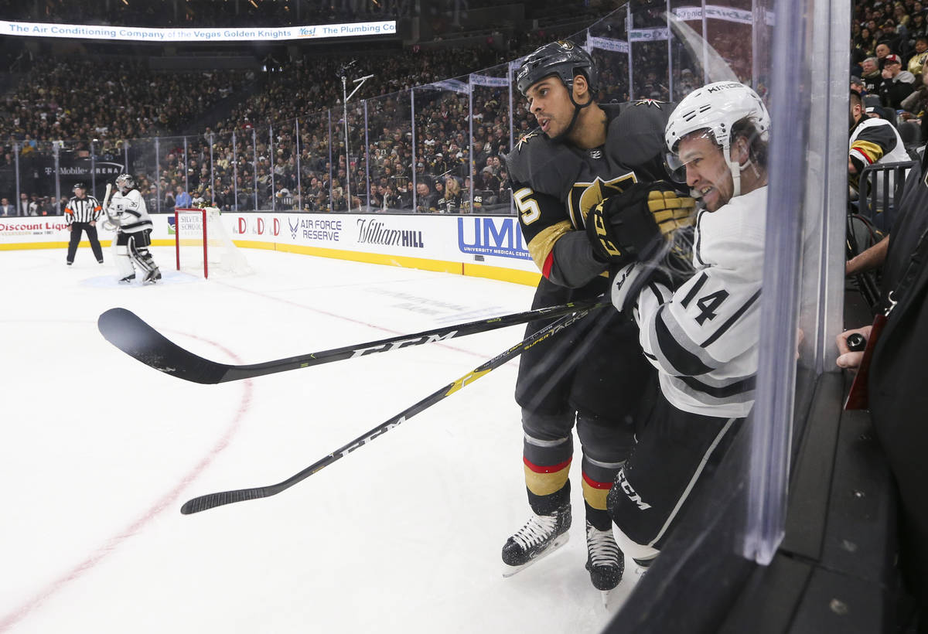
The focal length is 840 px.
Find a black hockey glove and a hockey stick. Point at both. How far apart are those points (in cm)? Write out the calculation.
Black hockey glove: at (637, 222), depth ≈ 218.2 cm
Hockey stick: at (215, 370), depth ≈ 201.8 cm
Offset across the image ≈ 111.4 cm
Depth offset = 218.2 - 201.8 = 16.4 cm
Distance = √(offset across the image² + depth offset²) = √(111.4² + 16.4²) = 112.6 cm
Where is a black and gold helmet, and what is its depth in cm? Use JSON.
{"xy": [556, 65], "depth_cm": 261.6}
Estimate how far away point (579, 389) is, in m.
3.101
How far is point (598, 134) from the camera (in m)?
2.621
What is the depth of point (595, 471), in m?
3.272
